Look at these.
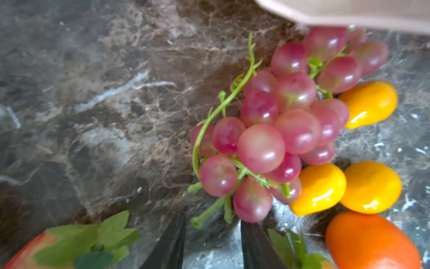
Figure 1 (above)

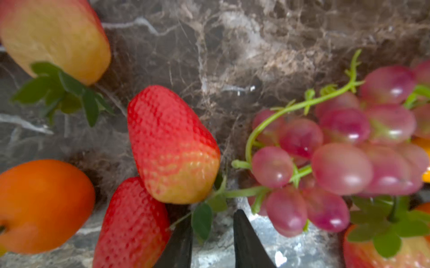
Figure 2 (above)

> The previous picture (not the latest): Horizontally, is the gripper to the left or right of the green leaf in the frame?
right
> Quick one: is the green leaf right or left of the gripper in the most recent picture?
left
